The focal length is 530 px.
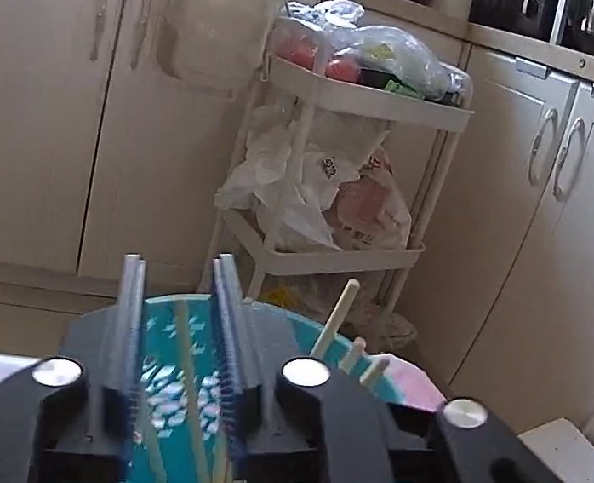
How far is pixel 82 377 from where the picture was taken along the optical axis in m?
0.077

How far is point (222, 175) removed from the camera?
103.0 cm

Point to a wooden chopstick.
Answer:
[187,361]

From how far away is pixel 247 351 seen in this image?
0.300ft

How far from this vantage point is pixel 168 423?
0.225 meters

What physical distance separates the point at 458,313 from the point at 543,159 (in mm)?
366

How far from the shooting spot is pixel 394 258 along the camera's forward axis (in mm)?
995

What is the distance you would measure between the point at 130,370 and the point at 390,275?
1.055 m

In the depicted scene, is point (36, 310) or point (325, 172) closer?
point (325, 172)

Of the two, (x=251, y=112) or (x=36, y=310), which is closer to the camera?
(x=251, y=112)

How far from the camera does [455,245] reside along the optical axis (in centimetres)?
111.4

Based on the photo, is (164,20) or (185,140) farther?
(185,140)

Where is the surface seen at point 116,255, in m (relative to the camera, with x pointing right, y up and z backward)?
(-0.375, -0.034, -1.056)

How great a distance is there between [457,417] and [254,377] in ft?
0.111

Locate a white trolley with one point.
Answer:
[355, 181]

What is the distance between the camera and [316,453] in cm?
7.2

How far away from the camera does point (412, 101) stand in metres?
0.804

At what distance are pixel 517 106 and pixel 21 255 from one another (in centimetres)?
105.8

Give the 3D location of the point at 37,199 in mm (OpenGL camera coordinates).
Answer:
(-504, 71, -937)
